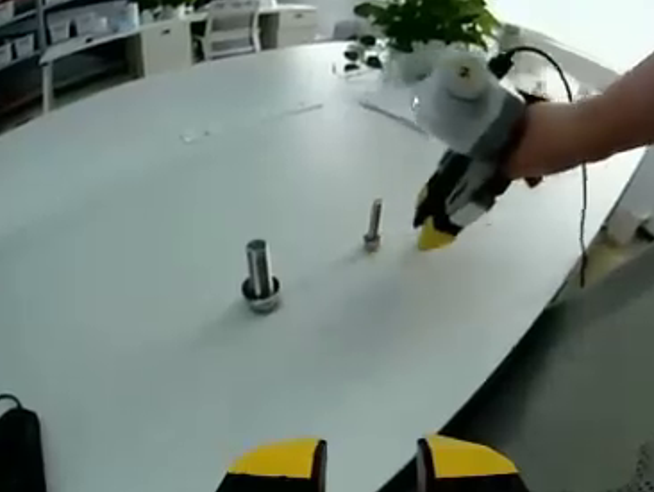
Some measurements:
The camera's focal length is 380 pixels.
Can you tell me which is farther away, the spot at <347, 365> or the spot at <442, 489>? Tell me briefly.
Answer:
The spot at <347, 365>, I'd say.
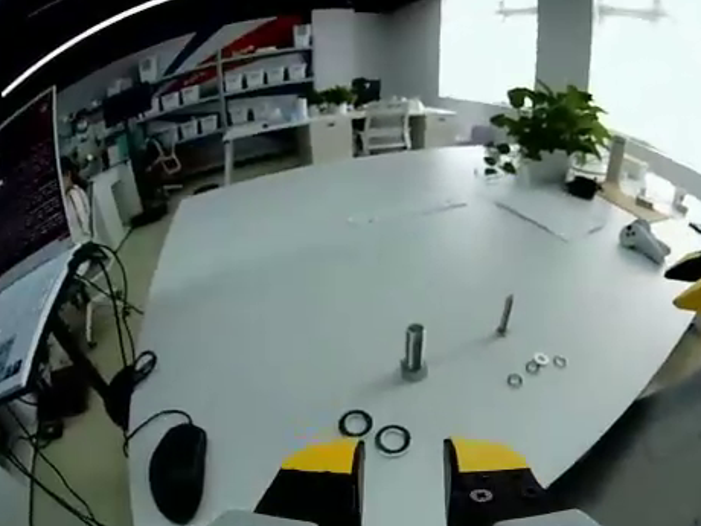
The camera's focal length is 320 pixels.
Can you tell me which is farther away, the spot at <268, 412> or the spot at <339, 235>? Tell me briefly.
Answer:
The spot at <339, 235>, I'd say.
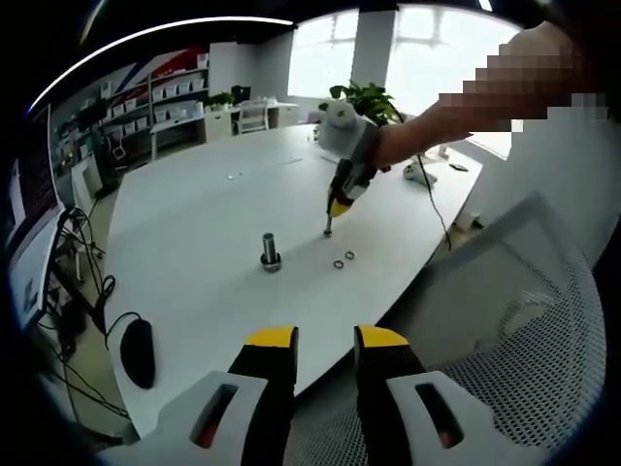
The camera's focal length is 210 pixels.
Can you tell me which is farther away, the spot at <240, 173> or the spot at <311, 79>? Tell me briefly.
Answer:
The spot at <311, 79>, I'd say.
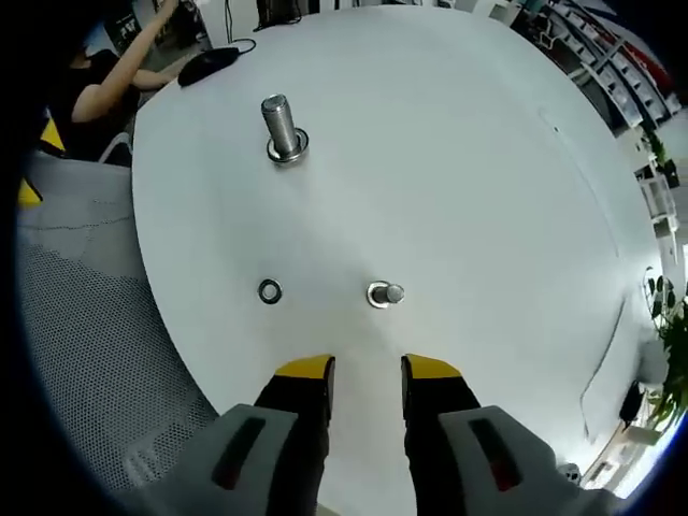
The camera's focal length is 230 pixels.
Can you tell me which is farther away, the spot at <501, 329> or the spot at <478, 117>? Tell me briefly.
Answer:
The spot at <478, 117>, I'd say.
